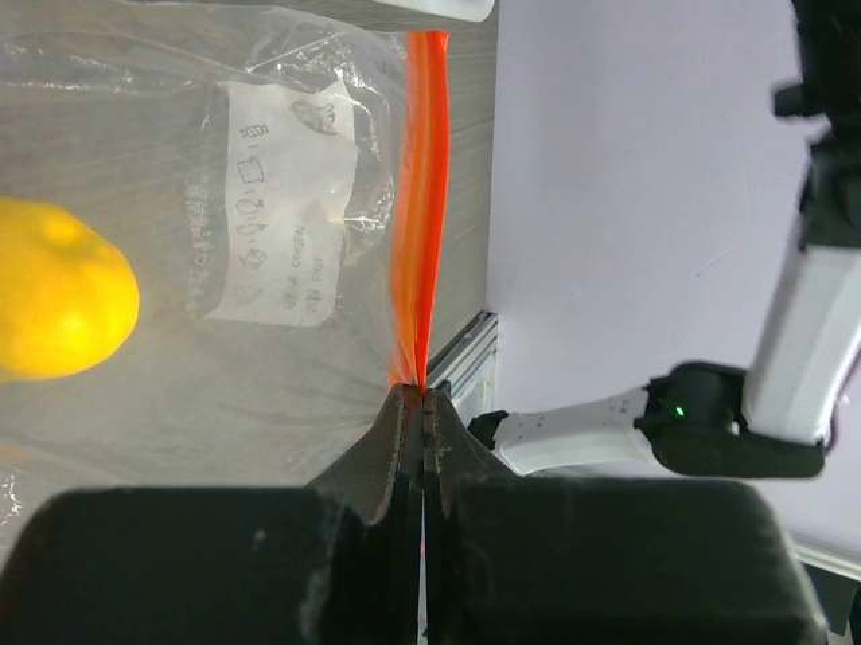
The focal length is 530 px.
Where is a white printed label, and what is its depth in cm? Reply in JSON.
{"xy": [291, 140], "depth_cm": 40.7}
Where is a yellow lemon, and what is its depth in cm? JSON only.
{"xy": [70, 298], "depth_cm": 25.5}
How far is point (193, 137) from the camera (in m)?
0.330
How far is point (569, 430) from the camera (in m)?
0.550
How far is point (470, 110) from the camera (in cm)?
67.9
